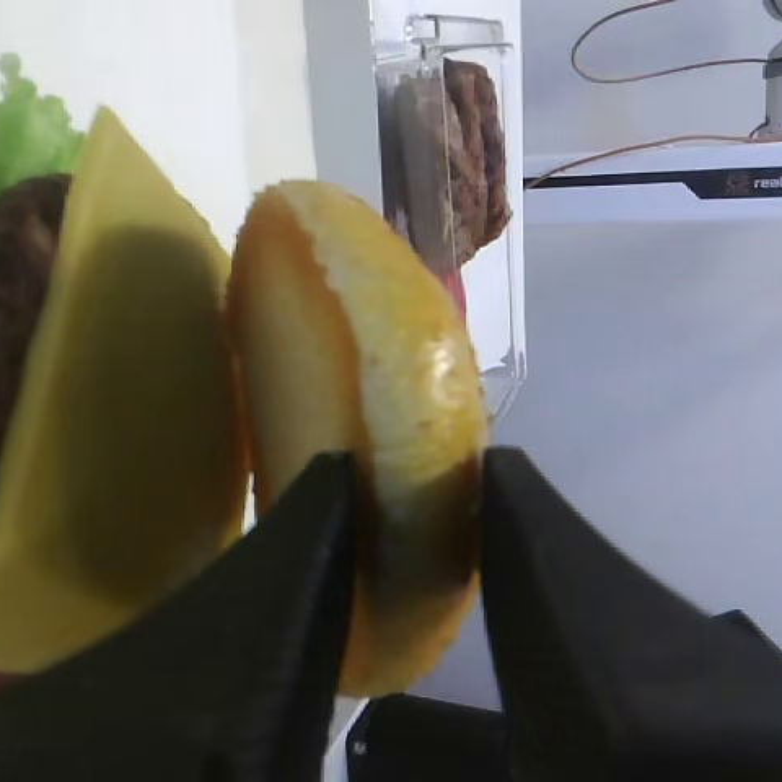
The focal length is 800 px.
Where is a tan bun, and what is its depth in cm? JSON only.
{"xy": [352, 342], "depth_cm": 11.5}
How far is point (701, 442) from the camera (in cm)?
175.5
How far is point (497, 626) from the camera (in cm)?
10.8
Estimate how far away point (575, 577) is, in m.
0.081
